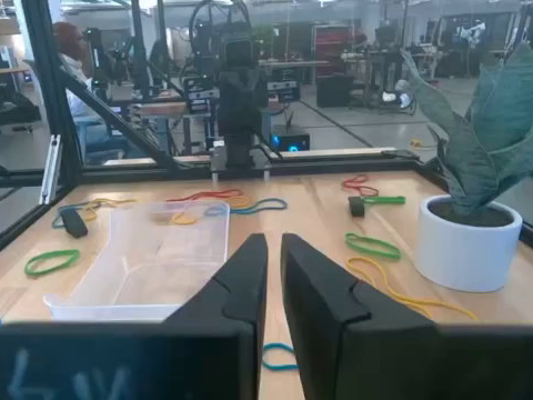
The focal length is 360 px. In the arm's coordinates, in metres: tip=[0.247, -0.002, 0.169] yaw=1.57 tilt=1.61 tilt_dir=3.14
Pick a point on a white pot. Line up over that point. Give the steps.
White pot: pixel (465, 253)
Spot straight below the gripper: below the image
Offset right in the image ≈ 0.217 m
Offset up in the image ≈ 0.234 m
Image right, in the arm's axes = (cos(yaw), sin(yaw)) = (cos(1.57), sin(1.57)) = (0.001, 1.000)
Image up, in the arm's axes = (-sin(yaw), cos(yaw)) = (-1.000, 0.001)
Move = offset right · image right + offset up · image up = 0.217 · (0.001, 1.000) + 0.234 · (-1.000, 0.001) = (-0.234, 0.217) m
Goal = tip + move = (0.247, -0.002) + (-0.234, 0.217) = (0.013, 0.215) m
Length of the move = √((-0.234)² + 0.217²) = 0.319 m
Lined up before the move (within 0.02 m)? 0.319 ≥ 0.02, so no
